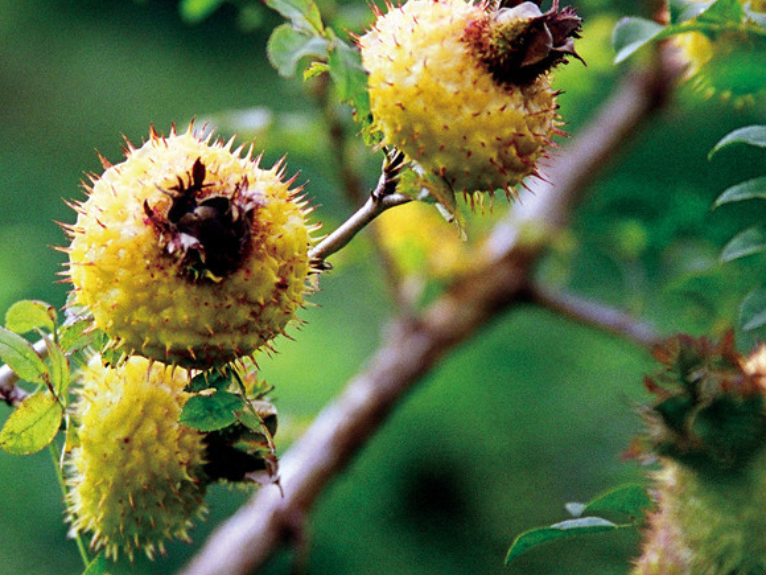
In the real world, how wide is the spiky yellow fruit located at (190, 251)? (in inches) Around 1.3 inches.
